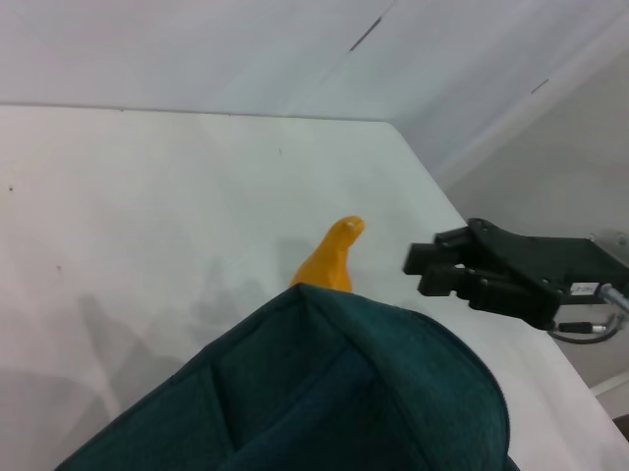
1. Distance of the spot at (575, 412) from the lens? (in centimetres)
75.0 centimetres
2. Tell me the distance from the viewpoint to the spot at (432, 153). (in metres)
1.176 metres
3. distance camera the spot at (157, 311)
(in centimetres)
39.8 centimetres
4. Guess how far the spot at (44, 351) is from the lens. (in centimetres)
32.9 centimetres
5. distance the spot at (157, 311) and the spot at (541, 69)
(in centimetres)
89.2 centimetres
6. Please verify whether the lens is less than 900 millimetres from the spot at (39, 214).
yes
